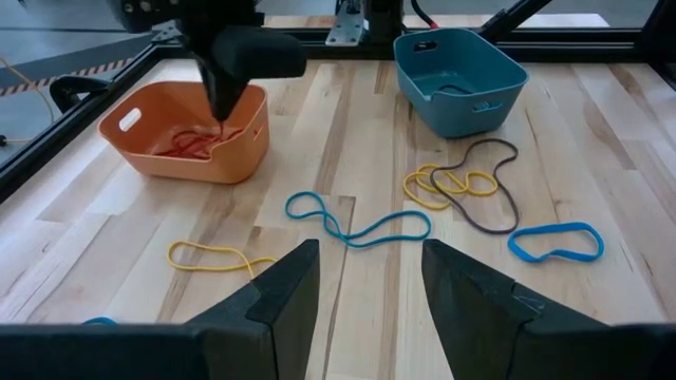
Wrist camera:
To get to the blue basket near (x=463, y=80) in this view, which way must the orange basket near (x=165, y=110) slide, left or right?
Right
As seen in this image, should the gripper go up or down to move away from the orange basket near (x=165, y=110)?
Down
